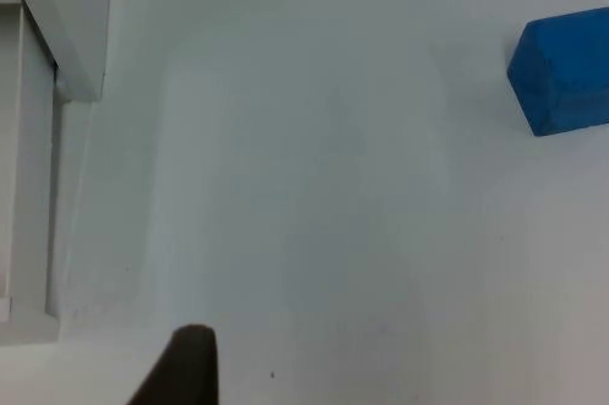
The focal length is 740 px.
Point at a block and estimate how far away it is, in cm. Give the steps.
Position in the image: (575, 70)
Edges: (563, 15), (586, 128)
Apparent size = √((586 − 563)² + (128 − 15)²) = 115 px
Actual size ≈ 6.9 cm
Depth = focal length × actual size / apparent size = 740 × 6.9 / 115 = 44.4 cm
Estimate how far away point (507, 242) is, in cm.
41.7
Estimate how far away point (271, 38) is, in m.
0.489
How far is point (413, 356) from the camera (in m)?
0.392
